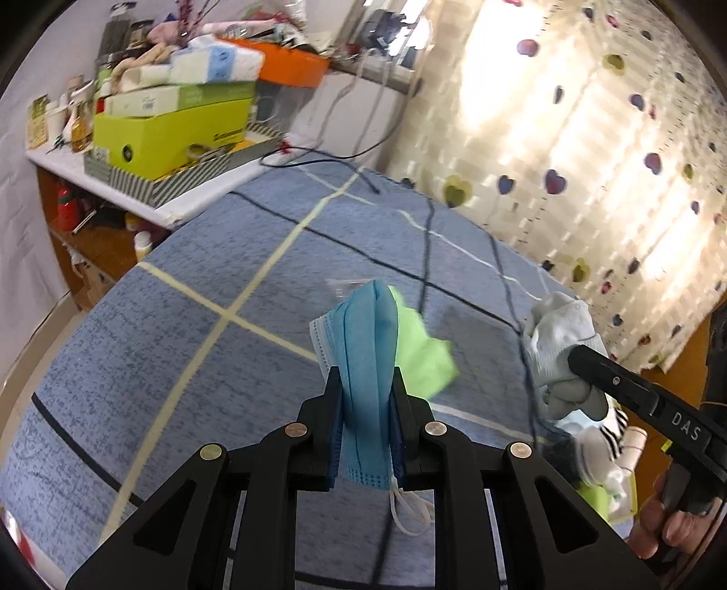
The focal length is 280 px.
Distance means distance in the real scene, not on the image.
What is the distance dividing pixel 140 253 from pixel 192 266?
0.405 m

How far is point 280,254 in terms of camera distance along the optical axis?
10.86 inches

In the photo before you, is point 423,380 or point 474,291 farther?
point 474,291

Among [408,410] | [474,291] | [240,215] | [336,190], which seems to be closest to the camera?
[408,410]

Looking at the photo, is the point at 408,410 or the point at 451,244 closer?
the point at 408,410

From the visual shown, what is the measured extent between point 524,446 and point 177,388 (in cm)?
19.4

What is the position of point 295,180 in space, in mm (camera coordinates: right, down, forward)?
(-101, -189, 390)

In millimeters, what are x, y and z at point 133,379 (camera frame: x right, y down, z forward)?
(-157, 52, 140)

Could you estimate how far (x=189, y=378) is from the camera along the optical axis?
0.530 feet

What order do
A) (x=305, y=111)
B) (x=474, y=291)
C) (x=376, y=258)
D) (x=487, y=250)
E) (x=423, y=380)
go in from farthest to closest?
1. (x=305, y=111)
2. (x=487, y=250)
3. (x=474, y=291)
4. (x=376, y=258)
5. (x=423, y=380)

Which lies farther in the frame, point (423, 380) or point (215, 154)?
point (215, 154)

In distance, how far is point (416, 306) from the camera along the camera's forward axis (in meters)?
0.305

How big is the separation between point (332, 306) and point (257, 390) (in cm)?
10.8

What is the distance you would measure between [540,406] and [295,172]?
0.485 meters

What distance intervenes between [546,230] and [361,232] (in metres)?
0.564

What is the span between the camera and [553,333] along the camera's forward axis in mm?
152

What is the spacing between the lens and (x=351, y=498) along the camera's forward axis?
0.151 meters

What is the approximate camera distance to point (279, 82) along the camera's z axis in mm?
390

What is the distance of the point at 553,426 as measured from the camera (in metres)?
0.236

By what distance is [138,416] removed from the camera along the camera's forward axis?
12.7cm

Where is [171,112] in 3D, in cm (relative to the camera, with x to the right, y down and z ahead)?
(-24.7, -25.1, 23.5)

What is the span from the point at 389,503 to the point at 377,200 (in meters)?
0.431

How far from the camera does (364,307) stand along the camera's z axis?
4.14 inches
